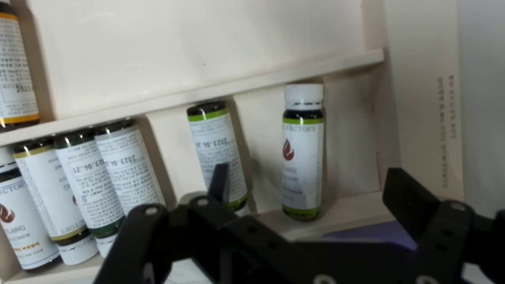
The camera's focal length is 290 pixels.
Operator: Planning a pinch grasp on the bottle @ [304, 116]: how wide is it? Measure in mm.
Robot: 24 mm
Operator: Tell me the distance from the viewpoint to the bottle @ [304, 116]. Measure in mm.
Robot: 163 mm
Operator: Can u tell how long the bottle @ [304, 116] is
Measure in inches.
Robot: 3.2 in
